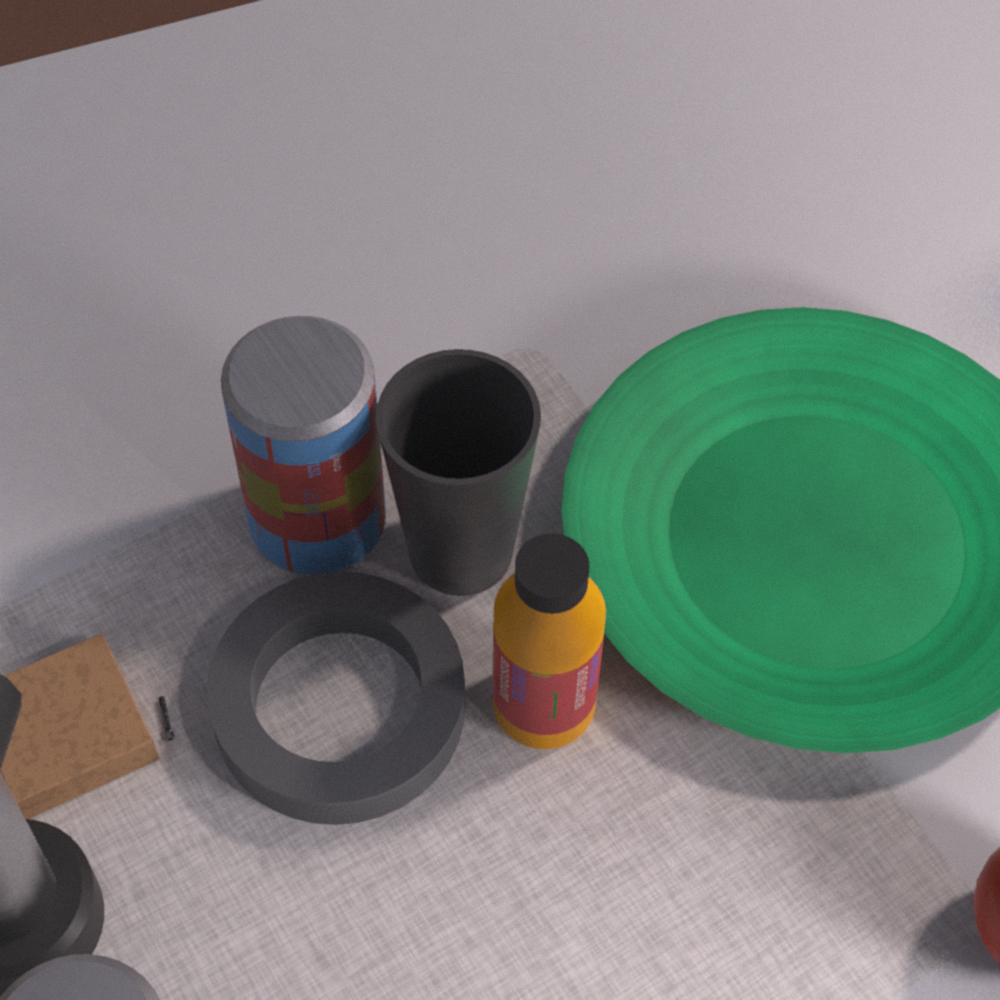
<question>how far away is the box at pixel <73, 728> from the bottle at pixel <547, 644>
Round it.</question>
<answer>I'd say 9in.</answer>
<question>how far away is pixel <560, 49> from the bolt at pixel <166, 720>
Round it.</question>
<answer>I'd say 18in.</answer>
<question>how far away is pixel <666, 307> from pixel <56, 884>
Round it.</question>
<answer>I'd say 17in.</answer>
